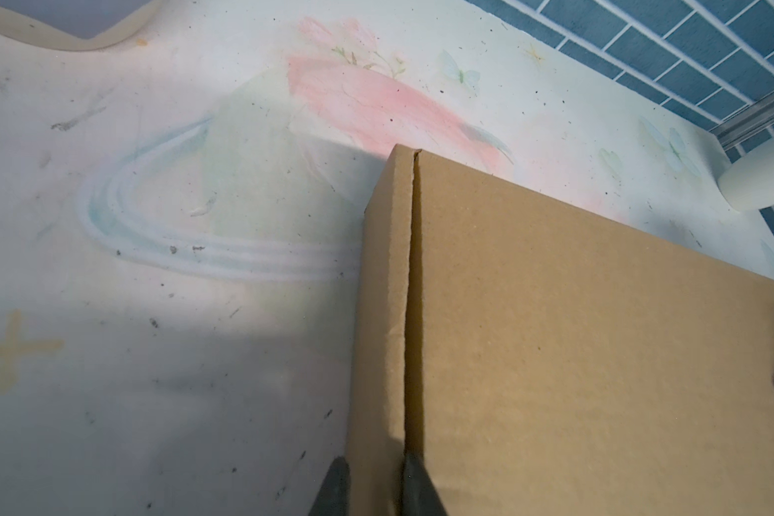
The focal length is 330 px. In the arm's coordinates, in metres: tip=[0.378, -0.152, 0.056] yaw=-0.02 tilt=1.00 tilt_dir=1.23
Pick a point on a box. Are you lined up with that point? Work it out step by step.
Box: at (573, 359)
Where the gripper would land if lowered straight down: (375, 459)
Offset right in the picture ≈ 0.085 m
Offset up in the picture ≈ 0.033 m
Picture right, in the arm's axes = (cos(yaw), sin(yaw)) = (cos(-0.02), sin(-0.02)) = (1.000, -0.020)
Picture up, in the arm's axes = (-sin(yaw), cos(yaw)) = (0.020, 1.000)
Move = offset right * picture right + offset up * picture up = 0.085 * (1.000, -0.020) + 0.033 * (0.020, 1.000) = (0.086, 0.031) m
Goal = tip + move = (0.378, -0.152) + (0.086, 0.031) = (0.464, -0.121) m
Distance to move = sqrt(0.086^2 + 0.031^2) = 0.091 m
Lined up (within 0.02 m)? 0.091 >= 0.02, so no
